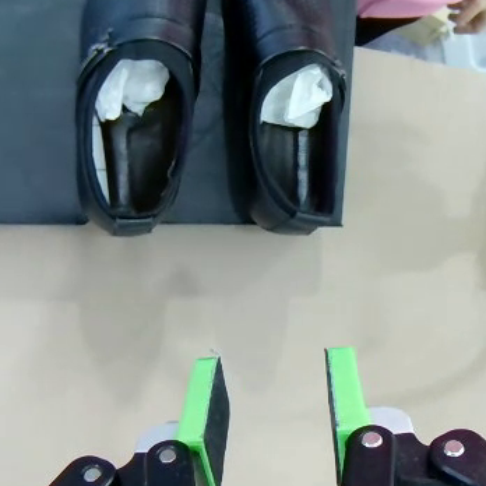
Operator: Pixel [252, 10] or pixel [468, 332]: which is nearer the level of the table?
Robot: pixel [468, 332]
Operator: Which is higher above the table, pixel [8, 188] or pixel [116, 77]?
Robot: pixel [116, 77]
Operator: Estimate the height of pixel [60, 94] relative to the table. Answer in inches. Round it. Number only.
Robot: 3
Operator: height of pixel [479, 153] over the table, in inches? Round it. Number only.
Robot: 0
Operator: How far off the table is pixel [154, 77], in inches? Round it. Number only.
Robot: 5
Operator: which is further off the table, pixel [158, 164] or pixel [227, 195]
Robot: pixel [158, 164]
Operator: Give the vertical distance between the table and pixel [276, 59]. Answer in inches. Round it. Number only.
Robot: 7
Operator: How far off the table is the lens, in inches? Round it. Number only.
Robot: 19
